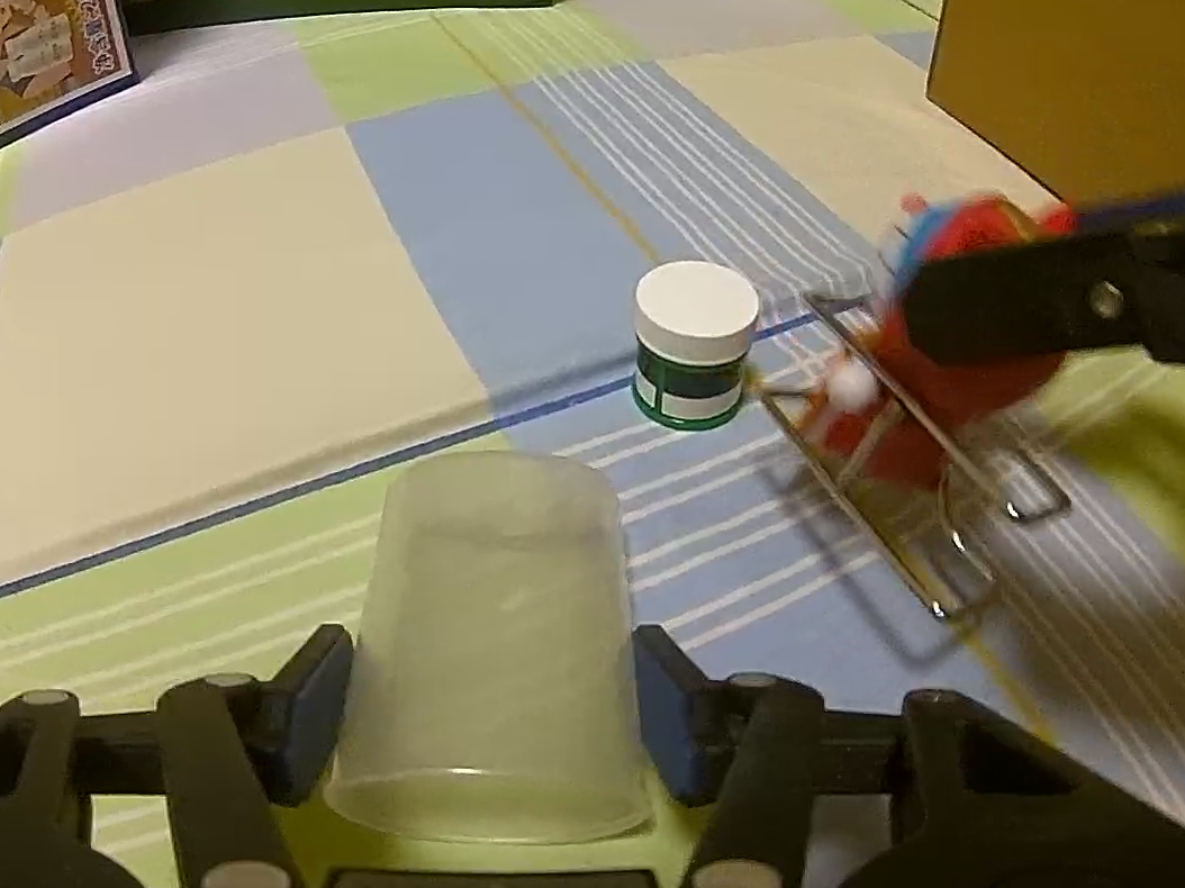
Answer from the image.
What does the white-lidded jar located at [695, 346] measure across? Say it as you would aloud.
three centimetres

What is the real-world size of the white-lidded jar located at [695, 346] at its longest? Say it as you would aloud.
four centimetres

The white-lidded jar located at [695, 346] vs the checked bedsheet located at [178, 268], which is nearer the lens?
the white-lidded jar

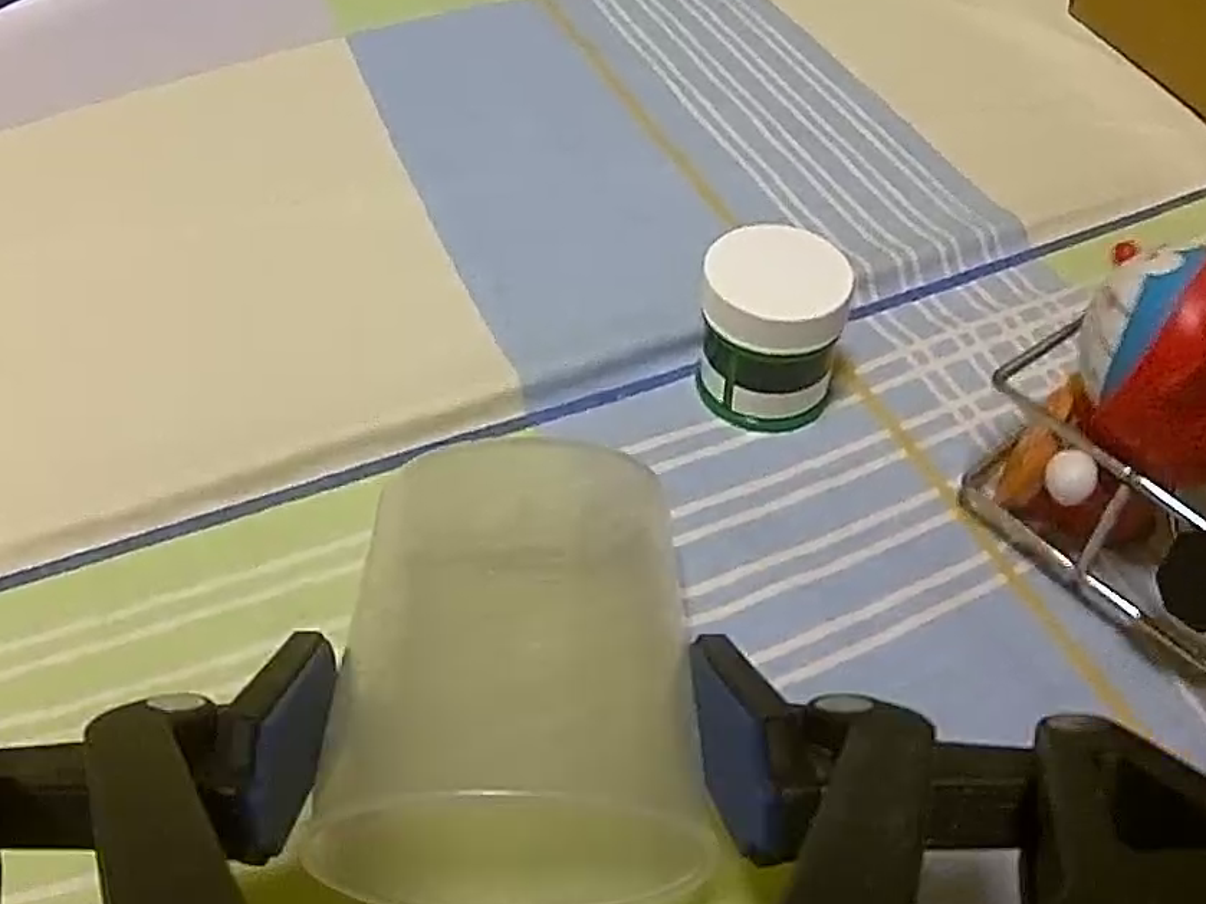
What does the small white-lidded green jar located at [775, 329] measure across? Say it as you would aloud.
three centimetres

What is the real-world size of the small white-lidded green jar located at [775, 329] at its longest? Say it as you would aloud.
four centimetres

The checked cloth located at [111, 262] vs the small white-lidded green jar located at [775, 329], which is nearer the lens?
the small white-lidded green jar

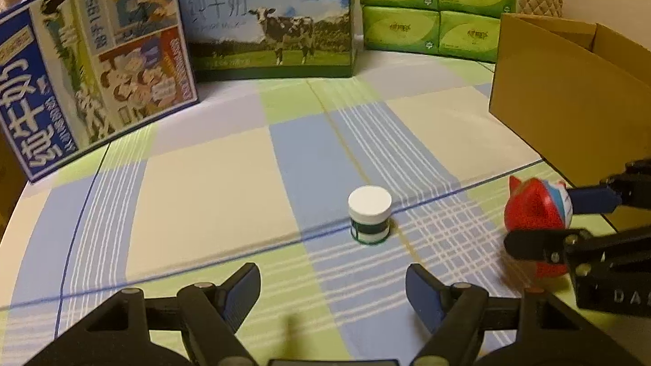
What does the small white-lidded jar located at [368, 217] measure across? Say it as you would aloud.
three centimetres

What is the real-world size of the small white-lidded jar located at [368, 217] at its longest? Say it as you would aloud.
four centimetres

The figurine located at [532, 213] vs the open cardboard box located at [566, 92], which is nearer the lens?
the figurine

